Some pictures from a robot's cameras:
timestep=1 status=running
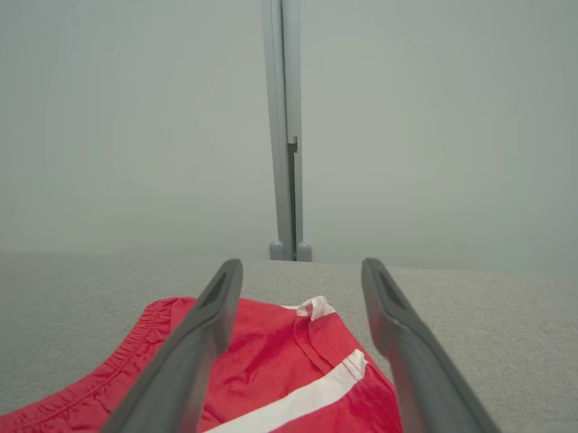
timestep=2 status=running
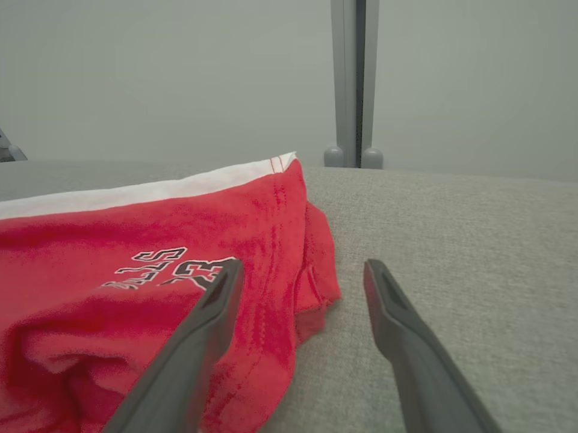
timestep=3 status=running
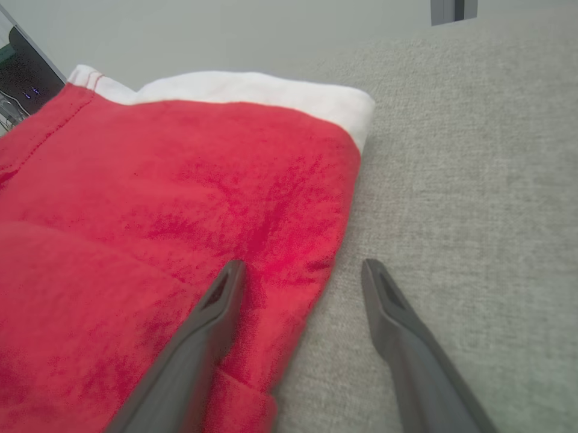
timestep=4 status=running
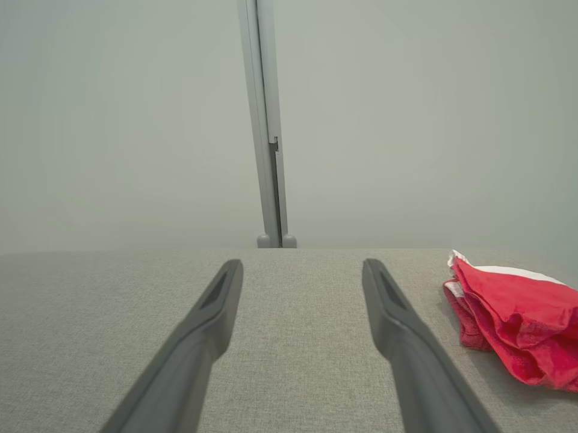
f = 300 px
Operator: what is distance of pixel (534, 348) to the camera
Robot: 0.218 m from the camera.
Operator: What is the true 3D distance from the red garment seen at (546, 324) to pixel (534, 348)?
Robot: 0.021 m
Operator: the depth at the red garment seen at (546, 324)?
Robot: That's 0.216 m.
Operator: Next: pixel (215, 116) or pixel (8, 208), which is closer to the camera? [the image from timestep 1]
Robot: Pixel (215, 116), by the look of it.
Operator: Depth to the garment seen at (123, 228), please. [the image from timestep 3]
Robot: 0.103 m, roughly.
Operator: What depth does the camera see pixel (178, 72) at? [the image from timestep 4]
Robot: Close to 0.705 m.
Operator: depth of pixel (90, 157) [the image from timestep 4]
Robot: Close to 0.807 m.
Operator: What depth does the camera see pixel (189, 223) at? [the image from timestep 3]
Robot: That's 0.104 m.
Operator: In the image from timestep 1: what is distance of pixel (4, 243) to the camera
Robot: About 0.953 m from the camera.
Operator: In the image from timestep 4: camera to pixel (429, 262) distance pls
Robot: Close to 0.436 m.
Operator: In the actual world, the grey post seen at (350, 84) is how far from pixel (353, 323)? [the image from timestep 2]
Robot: Estimated: 0.478 m.
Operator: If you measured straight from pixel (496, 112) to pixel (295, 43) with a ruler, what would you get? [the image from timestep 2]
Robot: roughly 0.332 m
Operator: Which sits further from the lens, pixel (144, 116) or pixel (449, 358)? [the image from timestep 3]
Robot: Pixel (144, 116) sits farther back.
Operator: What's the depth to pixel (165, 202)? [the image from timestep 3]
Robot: Maybe 0.106 m.
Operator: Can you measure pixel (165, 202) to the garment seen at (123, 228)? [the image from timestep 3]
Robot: About 0.017 m apart.
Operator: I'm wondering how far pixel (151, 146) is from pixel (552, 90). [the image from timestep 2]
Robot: Around 0.768 m.
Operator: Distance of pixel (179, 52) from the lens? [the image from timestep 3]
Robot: It's roughly 0.718 m from the lens.
